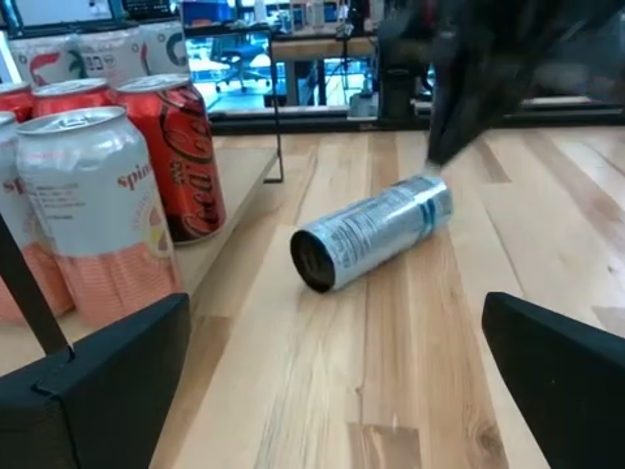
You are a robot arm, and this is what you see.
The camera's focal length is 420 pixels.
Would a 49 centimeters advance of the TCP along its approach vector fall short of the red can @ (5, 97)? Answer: no
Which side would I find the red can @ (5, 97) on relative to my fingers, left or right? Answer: left
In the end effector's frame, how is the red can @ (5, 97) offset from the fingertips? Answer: left: 22.5 centimeters / up: 5.0 centimeters / forward: 22.6 centimeters
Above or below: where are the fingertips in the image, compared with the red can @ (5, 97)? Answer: below
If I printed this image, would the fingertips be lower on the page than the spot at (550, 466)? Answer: no
